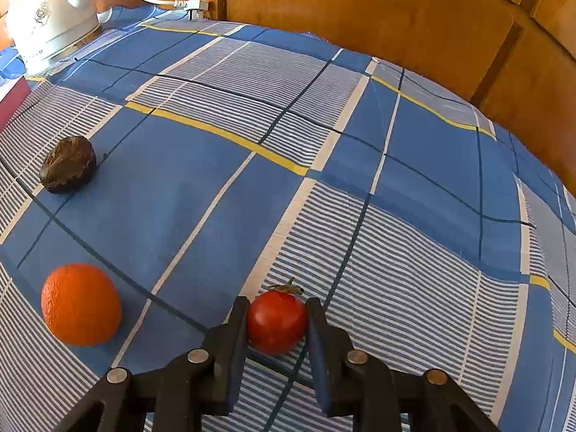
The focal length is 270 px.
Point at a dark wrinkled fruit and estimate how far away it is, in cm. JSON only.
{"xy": [68, 164], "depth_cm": 12.8}
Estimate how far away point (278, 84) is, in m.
0.207
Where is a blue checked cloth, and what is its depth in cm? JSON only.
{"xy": [370, 148], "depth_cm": 18.0}
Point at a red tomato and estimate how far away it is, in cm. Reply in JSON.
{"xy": [277, 321], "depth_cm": 10.1}
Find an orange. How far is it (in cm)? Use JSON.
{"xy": [80, 304], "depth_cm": 8.4}
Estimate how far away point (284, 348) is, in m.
0.104
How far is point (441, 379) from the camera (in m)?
0.062
